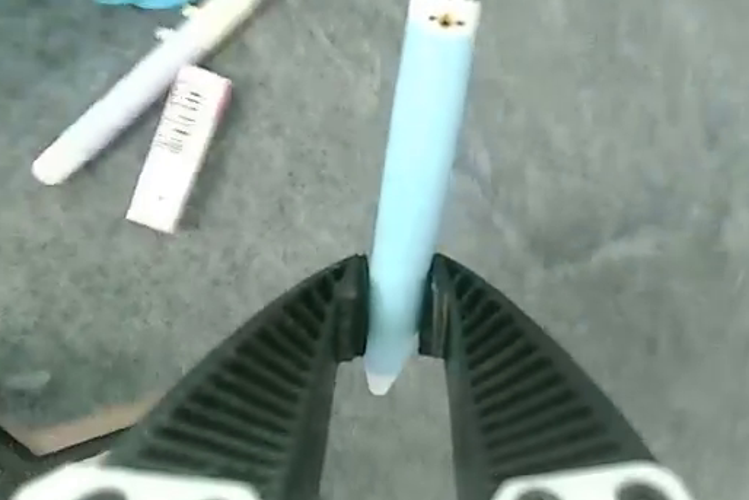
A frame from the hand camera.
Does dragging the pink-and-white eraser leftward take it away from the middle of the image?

Yes.

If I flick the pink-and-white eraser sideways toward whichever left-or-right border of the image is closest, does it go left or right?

Left.

